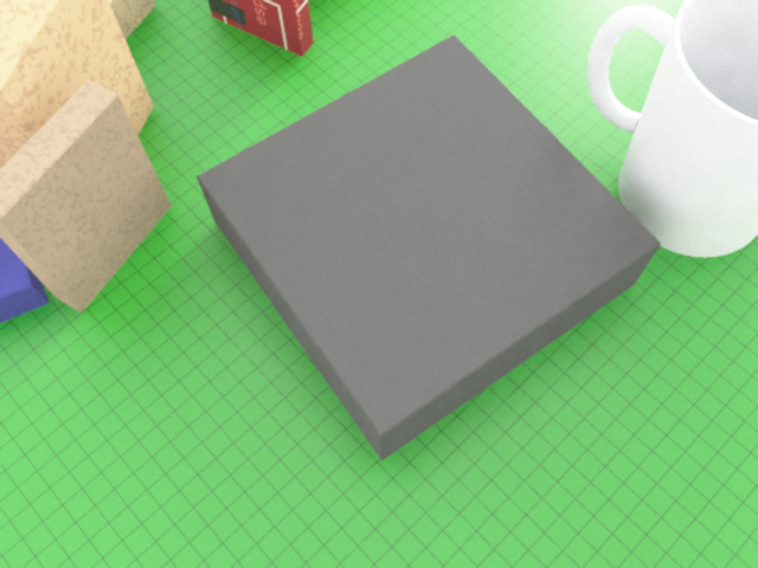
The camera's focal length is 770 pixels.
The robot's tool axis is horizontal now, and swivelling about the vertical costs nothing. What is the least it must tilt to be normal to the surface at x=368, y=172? 90 deg
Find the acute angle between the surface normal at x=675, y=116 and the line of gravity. 87 deg
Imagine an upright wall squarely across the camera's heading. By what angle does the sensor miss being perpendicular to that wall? 26 deg
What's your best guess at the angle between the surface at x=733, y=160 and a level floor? 87 deg
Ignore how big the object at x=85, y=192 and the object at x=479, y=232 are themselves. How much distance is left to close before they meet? 1.0 inches
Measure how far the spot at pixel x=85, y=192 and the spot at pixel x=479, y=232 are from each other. 6.7 inches
